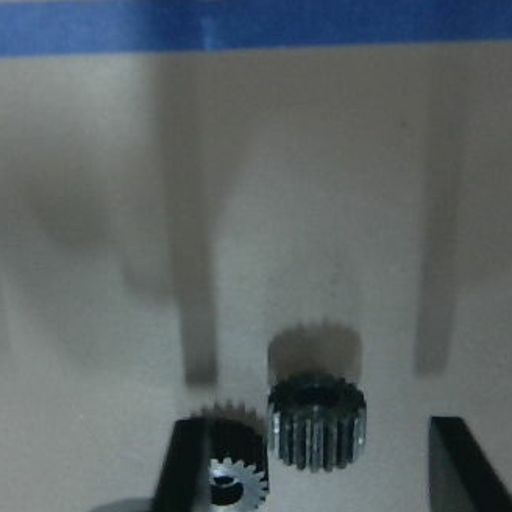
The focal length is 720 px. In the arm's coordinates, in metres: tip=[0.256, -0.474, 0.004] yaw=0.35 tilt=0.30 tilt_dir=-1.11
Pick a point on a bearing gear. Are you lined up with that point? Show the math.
Bearing gear: pixel (317, 423)
Going straight down, the gripper lands at: (317, 459)
Error right in the picture ≈ 0.000 m
Error up in the picture ≈ 0.013 m
Picture right, in the arm's axes = (cos(yaw), sin(yaw)) = (cos(0.35), sin(0.35)) = (0.939, 0.343)
Picture up, in the arm's axes = (-sin(yaw), cos(yaw)) = (-0.343, 0.939)
Move = error right × picture right + error up × picture up = 0.000 × (0.939, 0.343) + 0.013 × (-0.343, 0.939) = (-0.004, 0.012) m
New position = tip + move = (0.256, -0.474) + (-0.004, 0.012) = (0.252, -0.462) m
Distance to move = √((-0.004)² + 0.012²) = 0.013 m
Lined up (within 0.02 m)? 0.013 < 0.02, so yes
